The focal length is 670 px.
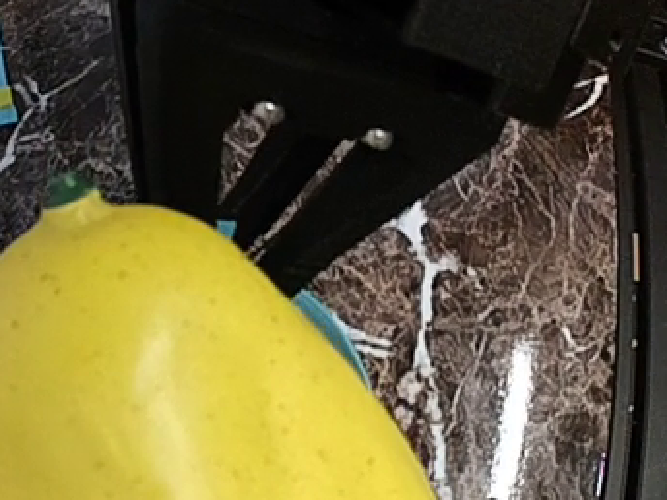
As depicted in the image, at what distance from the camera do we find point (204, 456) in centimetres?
6.3

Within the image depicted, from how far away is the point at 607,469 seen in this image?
27.4 centimetres

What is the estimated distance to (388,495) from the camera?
74mm

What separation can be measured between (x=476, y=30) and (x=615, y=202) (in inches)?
11.98

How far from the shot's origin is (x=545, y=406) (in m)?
0.29

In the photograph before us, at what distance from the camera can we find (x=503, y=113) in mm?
105

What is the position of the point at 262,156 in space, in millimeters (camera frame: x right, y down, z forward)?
(-15, -20, 143)

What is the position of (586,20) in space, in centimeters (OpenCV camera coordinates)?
(3.6, -3.0, 8.4)

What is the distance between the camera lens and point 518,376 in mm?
293

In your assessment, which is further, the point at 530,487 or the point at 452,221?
the point at 452,221

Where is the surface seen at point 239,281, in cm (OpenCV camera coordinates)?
(-1.0, 0.4, 7.4)

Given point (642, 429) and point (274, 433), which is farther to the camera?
point (642, 429)

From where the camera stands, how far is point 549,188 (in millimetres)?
349

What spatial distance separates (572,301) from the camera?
0.32 metres

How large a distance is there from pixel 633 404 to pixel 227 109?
269 millimetres

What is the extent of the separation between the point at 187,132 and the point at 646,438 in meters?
0.27

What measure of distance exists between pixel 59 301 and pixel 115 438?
16mm

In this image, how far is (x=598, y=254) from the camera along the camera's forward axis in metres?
0.33

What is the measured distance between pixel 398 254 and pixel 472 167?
71 mm

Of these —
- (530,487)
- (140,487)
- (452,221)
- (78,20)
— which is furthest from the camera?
(78,20)

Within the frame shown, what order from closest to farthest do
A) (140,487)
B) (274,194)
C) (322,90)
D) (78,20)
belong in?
(140,487) < (322,90) < (274,194) < (78,20)

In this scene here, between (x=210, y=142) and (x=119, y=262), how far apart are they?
0.124ft

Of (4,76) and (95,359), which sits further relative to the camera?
(4,76)
